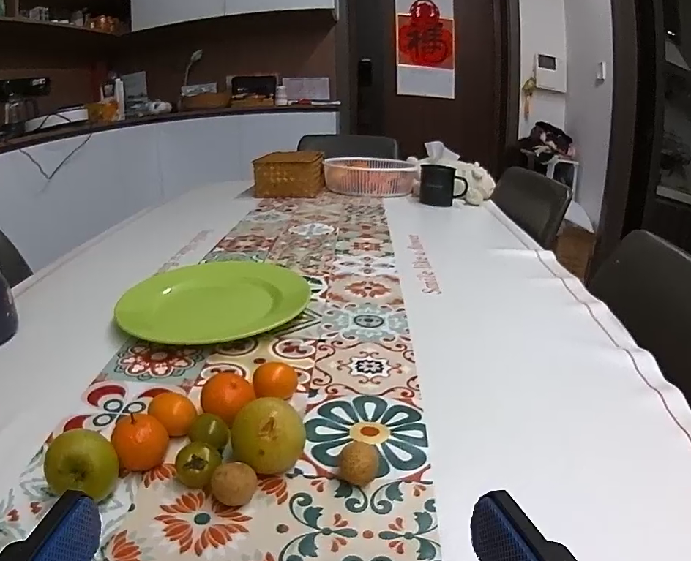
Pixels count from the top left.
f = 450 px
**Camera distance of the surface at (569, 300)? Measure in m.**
It's about 0.574 metres away.

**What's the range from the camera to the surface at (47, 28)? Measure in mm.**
About 1417 millimetres from the camera.

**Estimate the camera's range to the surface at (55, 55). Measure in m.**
Maybe 1.676 metres.

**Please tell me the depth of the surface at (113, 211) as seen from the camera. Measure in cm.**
The camera is 167.7 centimetres from the surface at (113, 211).

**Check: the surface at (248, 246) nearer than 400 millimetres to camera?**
No.

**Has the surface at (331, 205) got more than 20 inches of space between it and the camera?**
Yes.

